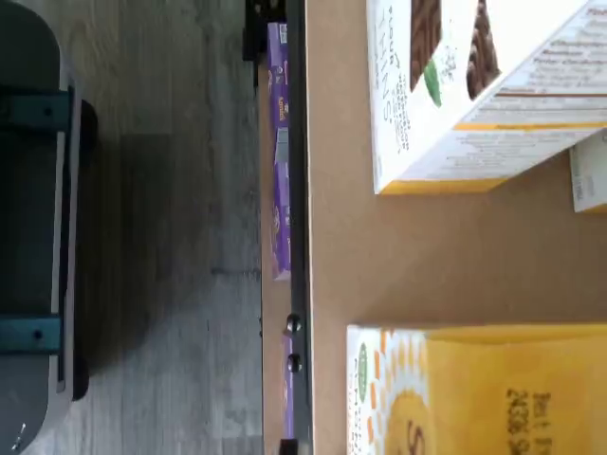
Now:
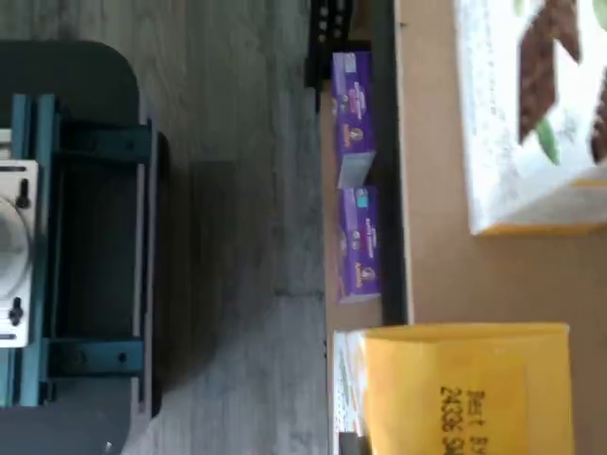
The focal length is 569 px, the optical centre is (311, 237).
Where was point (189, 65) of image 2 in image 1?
[121, 33]
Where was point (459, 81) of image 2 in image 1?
[367, 35]
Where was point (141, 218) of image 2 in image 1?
[60, 188]
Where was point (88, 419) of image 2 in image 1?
[2, 399]
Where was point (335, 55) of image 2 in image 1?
[269, 25]
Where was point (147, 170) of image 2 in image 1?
[68, 139]
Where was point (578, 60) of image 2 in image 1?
out of view
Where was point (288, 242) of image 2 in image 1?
[225, 219]
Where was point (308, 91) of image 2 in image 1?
[247, 64]
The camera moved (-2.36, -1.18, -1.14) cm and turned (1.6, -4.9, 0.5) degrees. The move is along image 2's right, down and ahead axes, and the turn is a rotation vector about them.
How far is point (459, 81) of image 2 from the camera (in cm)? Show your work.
In image 1: (367, 35)
Lens distortion: small
Without the rotation = (367, 35) rotated by (-1.6, 4.9, -0.5) degrees = (414, 50)
Disparity in x = 414 - 459 = -45 px
Pixels from centre = 414 - 311 = 103 px
Depth = (focal length × move right - pixels from centre × move ahead) / disparity = (569 × (-2.36) - 103 × (-1.14)) / (-45) = (-1342.84 - (-117.42)) / (-45) = -1225.42 / (-45) = 27.2 cm
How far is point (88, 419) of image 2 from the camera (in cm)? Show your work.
In image 1: (2, 399)
Lens distortion: small
Without the rotation = (2, 399) rotated by (-1.6, 4.9, -0.5) degrees = (62, 412)
Disparity in x = 62 - 88 = -26 px
Pixels from centre = 62 - 311 = -249 px
Depth = (focal length × move right - pixels from centre × move ahead) / disparity = (569 × (-2.36) - (-249) × (-1.14)) / (-26) = (-1342.84 - 283.86) / (-26) = -1626.7 / (-26) = 62.6 cm
